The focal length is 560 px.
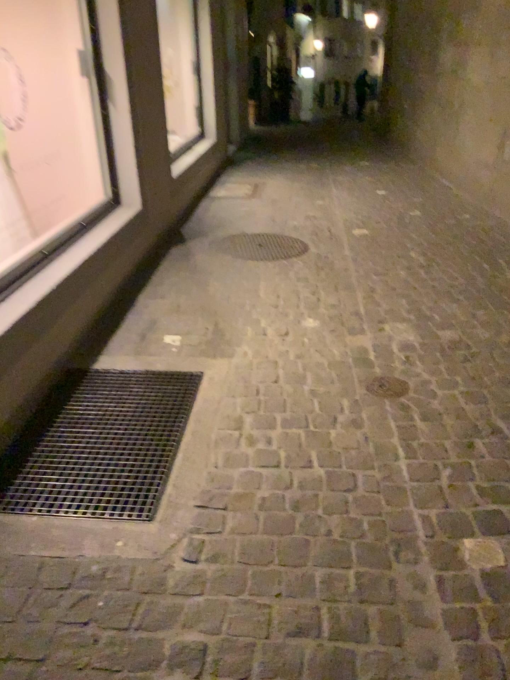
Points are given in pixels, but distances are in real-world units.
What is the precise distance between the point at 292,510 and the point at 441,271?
2234 mm

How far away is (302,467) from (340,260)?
2.09 metres

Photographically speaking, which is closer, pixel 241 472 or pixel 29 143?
pixel 241 472

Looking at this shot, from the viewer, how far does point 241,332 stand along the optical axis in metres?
2.88

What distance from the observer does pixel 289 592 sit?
4.92ft

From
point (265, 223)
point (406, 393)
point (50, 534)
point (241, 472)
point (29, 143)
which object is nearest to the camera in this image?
point (50, 534)

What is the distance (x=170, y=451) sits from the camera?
2.05 metres

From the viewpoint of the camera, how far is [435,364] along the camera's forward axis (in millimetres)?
2535

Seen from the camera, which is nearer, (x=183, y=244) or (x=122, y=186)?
(x=122, y=186)

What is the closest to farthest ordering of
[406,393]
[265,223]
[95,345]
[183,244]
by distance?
[406,393] < [95,345] < [183,244] < [265,223]

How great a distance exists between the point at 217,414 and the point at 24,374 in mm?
811

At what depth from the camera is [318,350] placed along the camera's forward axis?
8.82ft

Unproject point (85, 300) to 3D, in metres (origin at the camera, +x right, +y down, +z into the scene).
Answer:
(-0.88, -0.17, 2.93)

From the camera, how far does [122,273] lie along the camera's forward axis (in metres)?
3.45

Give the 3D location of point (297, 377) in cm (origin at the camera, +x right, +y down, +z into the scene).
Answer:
(19, 20, 248)

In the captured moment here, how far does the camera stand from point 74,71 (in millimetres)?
3473

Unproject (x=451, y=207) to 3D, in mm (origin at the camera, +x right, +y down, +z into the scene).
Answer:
(1652, -1048, 4711)

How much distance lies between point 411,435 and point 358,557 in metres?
0.62

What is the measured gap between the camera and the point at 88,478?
1936 mm

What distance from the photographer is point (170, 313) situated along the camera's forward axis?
10.1 ft

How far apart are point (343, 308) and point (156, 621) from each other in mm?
2028

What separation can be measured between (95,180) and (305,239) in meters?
1.54

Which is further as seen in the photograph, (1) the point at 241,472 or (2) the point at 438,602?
(1) the point at 241,472
